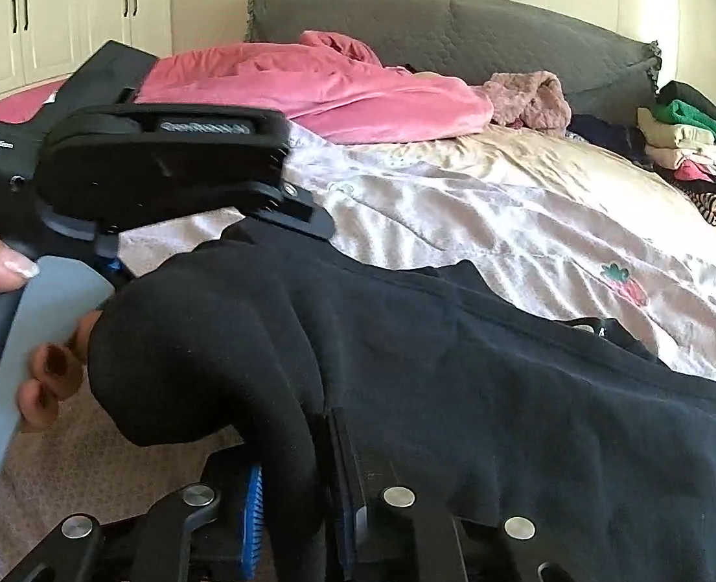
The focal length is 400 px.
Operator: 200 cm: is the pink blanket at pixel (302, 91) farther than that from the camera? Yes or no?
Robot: No
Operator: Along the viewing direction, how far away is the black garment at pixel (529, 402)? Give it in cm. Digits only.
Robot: 17.6
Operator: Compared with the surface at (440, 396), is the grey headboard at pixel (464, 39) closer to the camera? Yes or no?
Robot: No
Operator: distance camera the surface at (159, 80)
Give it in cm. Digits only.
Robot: 87.9
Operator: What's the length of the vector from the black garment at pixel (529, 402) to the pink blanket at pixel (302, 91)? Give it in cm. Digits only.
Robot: 72.8
